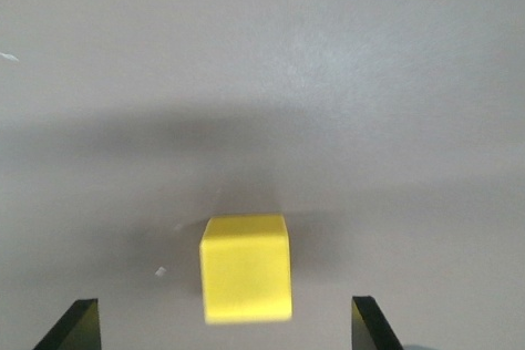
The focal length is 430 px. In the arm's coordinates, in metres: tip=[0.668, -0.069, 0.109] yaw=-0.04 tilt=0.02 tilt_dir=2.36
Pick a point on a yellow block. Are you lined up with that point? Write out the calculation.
Yellow block: pixel (245, 255)
Spot straight below the gripper: (234, 253)
Error right in the image ≈ 0.005 m
Error up in the image ≈ -0.001 m
Image right, in the arm's axes = (cos(yaw), sin(yaw)) = (cos(-0.04), sin(-0.04)) = (0.999, -0.040)
Image up, in the arm's axes = (-sin(yaw), cos(yaw)) = (0.040, 0.999)
Move = error right × image right + error up × image up = 0.005 × (0.999, -0.040) + (-0.001) × (0.040, 0.999) = (0.005, -0.001) m
New position = tip + move = (0.668, -0.069) + (0.005, -0.001) = (0.673, -0.070) m
Length of the move = √(0.005² + (-0.001)²) = 0.005 m
Lined up (within 0.02 m)? 0.005 < 0.02, so yes
